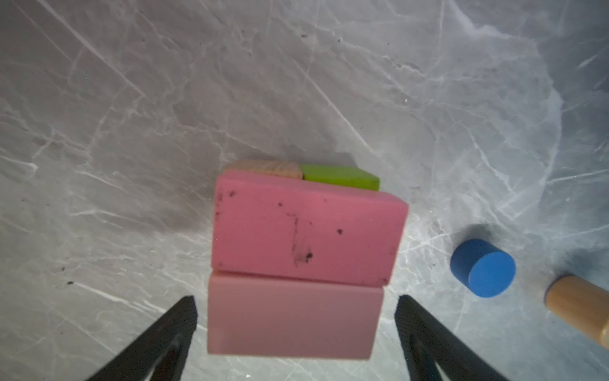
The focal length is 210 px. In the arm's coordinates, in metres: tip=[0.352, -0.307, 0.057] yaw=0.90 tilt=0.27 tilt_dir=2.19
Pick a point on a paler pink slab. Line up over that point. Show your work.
Paler pink slab: at (293, 320)
Spot straight below the gripper: (295, 310)
Gap right in the image ~ -0.002 m
Gap up in the image ~ 0.010 m (measured in the arm's xy plane; from this camera angle, the point appears below the landing spot)
Image right, in the arm's axes = (cos(yaw), sin(yaw)) = (cos(0.90), sin(0.90)) = (0.622, 0.783)
Image up, in the arm's axes = (-sin(yaw), cos(yaw)) = (-0.783, 0.622)
Move = gap right * image right + gap up * image up = -0.002 * (0.622, 0.783) + 0.010 * (-0.783, 0.622) = (-0.009, 0.005) m
Target = tip + move = (0.352, -0.307) + (-0.009, 0.005) = (0.343, -0.302) m
Distance to move = sqrt((-0.009)**2 + 0.005**2) = 0.010 m
Lined up to begin with (within 0.02 m)? 0.010 < 0.02, so yes
